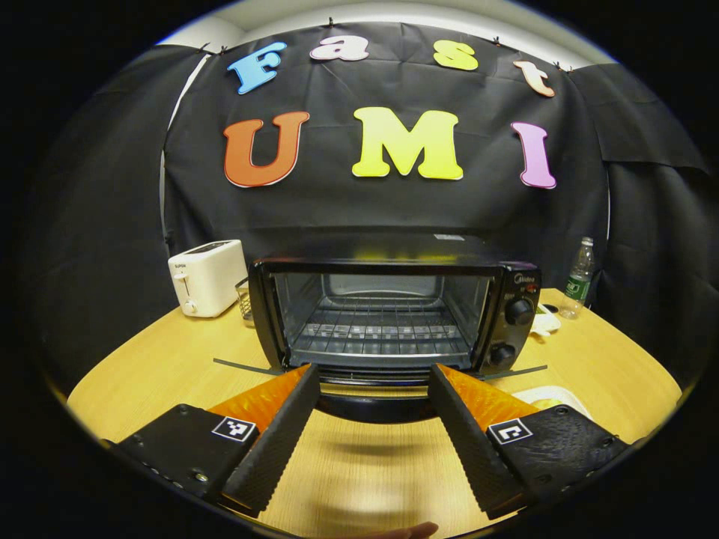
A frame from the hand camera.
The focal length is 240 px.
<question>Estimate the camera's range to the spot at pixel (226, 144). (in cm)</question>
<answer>approximately 58.2 centimetres</answer>
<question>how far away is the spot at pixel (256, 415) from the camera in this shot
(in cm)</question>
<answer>approximately 8.2 centimetres</answer>
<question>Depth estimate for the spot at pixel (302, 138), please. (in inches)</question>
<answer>approximately 22.8 inches</answer>
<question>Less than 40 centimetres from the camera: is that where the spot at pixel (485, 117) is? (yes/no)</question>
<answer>no</answer>
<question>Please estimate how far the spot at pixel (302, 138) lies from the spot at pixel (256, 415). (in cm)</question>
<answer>approximately 71.8 centimetres</answer>
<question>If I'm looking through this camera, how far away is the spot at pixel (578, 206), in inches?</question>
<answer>approximately 20.9 inches</answer>
